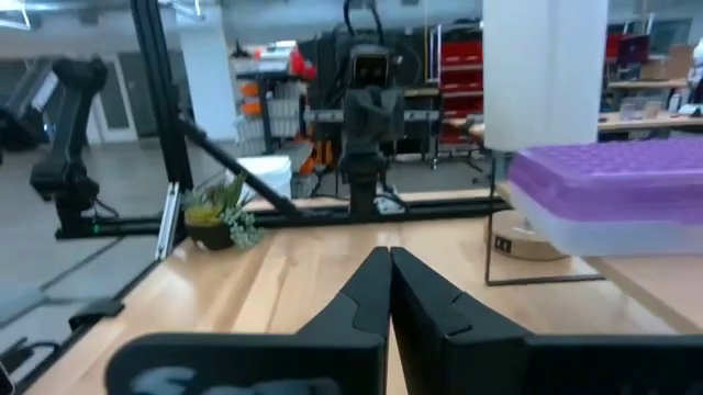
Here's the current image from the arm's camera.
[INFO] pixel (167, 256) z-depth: 63.0 centimeters
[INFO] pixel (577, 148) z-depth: 31.0 centimeters
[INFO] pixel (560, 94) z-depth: 46.5 centimeters
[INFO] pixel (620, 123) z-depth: 255.6 centimeters
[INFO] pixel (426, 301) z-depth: 7.0 centimeters
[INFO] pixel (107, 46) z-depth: 415.1 centimeters
